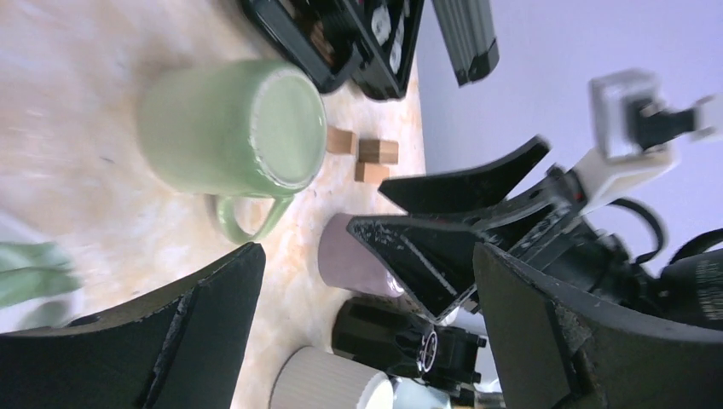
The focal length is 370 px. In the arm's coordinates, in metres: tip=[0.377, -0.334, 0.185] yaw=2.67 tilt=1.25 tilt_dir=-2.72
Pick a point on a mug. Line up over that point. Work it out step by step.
Mug: pixel (232, 118)
Going straight down, the gripper lands at: (130, 229)
Gap right in the picture ≈ 0.008 m
Gap up in the picture ≈ 0.062 m
Picture right, in the arm's axes = (cos(yaw), sin(yaw)) = (cos(2.67), sin(2.67)) = (-0.891, 0.454)
Picture up, in the arm's axes = (-sin(yaw), cos(yaw)) = (-0.454, -0.891)
Move = gap right · picture right + gap up · picture up = 0.008 · (-0.891, 0.454) + 0.062 · (-0.454, -0.891) = (-0.035, -0.052) m
New position = tip + move = (0.377, -0.334) + (-0.035, -0.052) = (0.342, -0.386) m
Distance to move = √((-0.035)² + (-0.052)²) = 0.063 m
Lined up before moving (within 0.02 m)? 0.063 ≥ 0.02, so no
